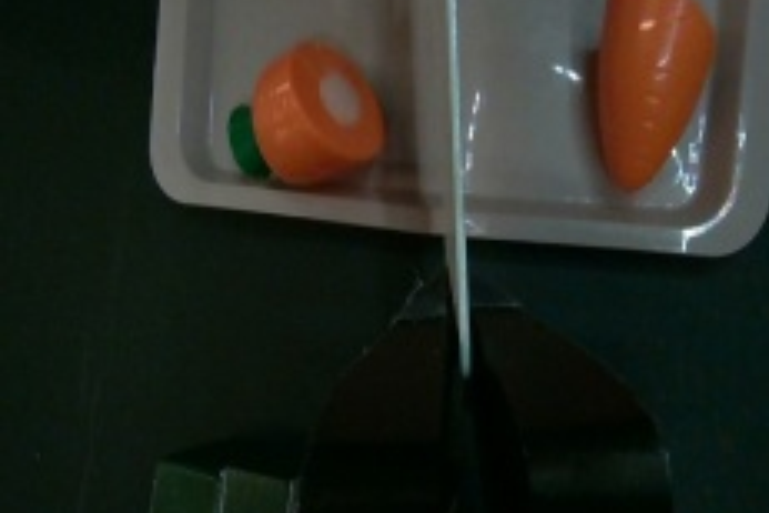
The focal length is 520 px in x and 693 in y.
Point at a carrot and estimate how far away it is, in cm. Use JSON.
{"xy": [654, 58], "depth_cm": 16.3}
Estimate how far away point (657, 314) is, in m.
0.176
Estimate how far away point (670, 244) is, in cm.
17.0
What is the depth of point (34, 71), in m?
0.234
